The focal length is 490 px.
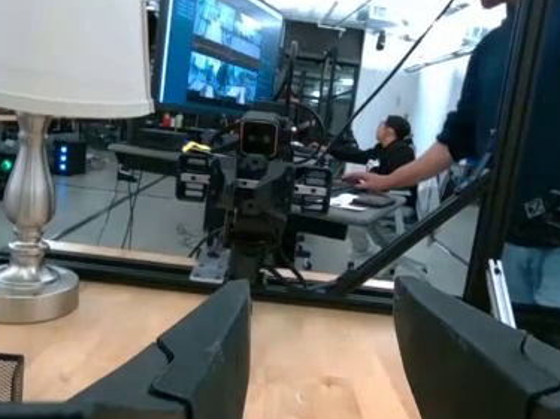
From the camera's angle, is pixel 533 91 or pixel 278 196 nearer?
pixel 278 196

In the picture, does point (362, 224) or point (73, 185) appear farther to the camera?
point (73, 185)

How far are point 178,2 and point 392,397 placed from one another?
0.951m

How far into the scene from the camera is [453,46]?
4823mm

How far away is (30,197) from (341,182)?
1.076 meters

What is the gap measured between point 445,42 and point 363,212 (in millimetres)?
4218

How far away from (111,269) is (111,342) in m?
0.211

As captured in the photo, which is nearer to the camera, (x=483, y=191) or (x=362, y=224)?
(x=483, y=191)

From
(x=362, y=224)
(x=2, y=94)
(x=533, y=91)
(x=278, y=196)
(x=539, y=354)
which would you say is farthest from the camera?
(x=362, y=224)

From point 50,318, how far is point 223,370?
0.574m

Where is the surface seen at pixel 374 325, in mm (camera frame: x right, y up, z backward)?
(135, -167, -695)

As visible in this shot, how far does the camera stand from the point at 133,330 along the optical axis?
22.83 inches

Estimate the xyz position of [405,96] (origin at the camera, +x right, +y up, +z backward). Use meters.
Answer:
(1.275, 1.154, -4.930)

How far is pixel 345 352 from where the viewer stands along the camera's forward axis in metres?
0.599

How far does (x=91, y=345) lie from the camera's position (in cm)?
52.8

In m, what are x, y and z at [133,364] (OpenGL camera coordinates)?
(-0.021, -0.022, -0.068)

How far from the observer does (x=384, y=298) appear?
0.766m

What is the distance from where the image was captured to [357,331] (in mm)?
669

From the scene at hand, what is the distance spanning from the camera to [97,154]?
18.388 feet

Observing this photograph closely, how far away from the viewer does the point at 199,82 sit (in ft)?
3.963

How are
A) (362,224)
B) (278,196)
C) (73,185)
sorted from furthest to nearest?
(73,185), (362,224), (278,196)

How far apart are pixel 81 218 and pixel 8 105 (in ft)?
12.565

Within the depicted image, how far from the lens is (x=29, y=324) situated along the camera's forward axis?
0.555 meters
